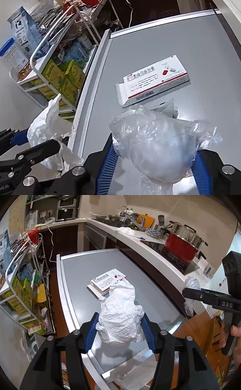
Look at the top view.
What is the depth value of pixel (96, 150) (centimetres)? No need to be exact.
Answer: Somewhere near 33 cm.
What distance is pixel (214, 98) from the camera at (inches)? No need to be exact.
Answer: 11 in or so.
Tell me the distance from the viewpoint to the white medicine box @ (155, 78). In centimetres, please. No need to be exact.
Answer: Roughly 34 cm from the viewpoint.
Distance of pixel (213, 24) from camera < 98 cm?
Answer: yes
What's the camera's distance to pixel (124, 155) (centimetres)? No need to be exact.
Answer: Looks like 9 cm.
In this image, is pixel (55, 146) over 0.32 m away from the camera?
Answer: no
